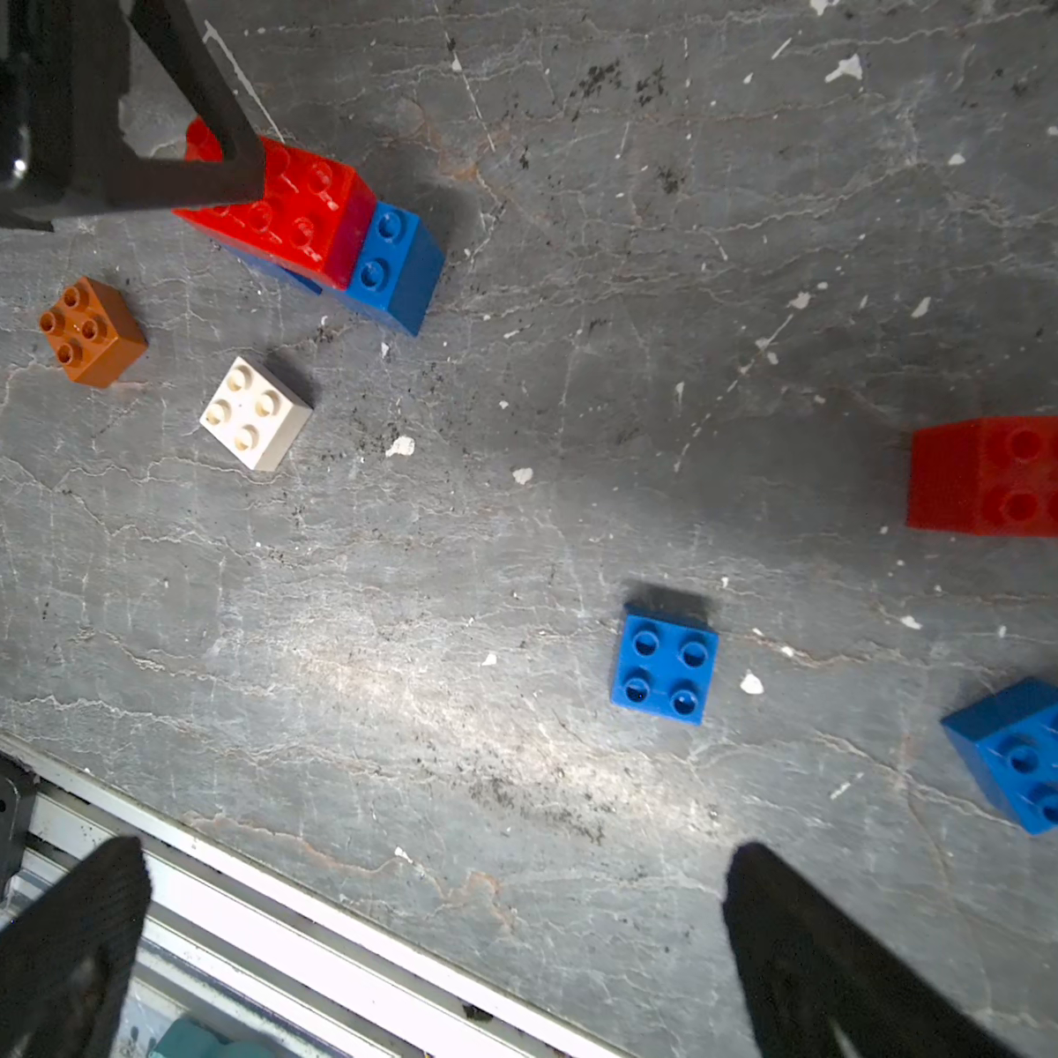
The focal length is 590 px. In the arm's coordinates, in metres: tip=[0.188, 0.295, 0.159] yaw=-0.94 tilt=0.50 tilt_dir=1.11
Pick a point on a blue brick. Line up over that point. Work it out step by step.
Blue brick: pixel (1030, 740)
Going straight down, the gripper lands at: (539, 655)
Error right in the picture ≈ 0.154 m
Error up in the picture ≈ -0.012 m
Picture right, in the arm's axes = (cos(yaw), sin(yaw)) = (cos(-0.94), sin(-0.94)) = (0.590, -0.808)
Picture up, in the arm's axes = (-sin(yaw), cos(yaw)) = (0.808, 0.590)
Move = error right × picture right + error up × picture up = 0.154 × (0.590, -0.808) + (-0.012) × (0.808, 0.590) = (0.081, -0.132) m
Target = tip + move = (0.188, 0.295) + (0.081, -0.132) = (0.269, 0.163) m
Length of the move = √(0.081² + (-0.132)²) = 0.155 m
Lined up already (within 0.02 m)? 0.155 ≥ 0.02, so no
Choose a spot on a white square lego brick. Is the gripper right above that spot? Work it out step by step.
White square lego brick: pixel (254, 416)
Going straight down, the gripper lands at: (539, 655)
Error right in the picture ≈ -0.114 m
Error up in the picture ≈ 0.090 m
Picture right, in the arm's axes = (cos(yaw), sin(yaw)) = (cos(-0.94), sin(-0.94)) = (0.590, -0.808)
Picture up, in the arm's axes = (-sin(yaw), cos(yaw)) = (0.808, 0.590)
Move = error right × picture right + error up × picture up = -0.114 × (0.590, -0.808) + 0.090 × (0.808, 0.590) = (0.005, 0.145) m
Target = tip + move = (0.188, 0.295) + (0.005, 0.145) = (0.193, 0.440) m
Length of the move = √(0.005² + 0.145²) = 0.145 m
Lined up (within 0.02 m)? 0.145 ≥ 0.02, so no
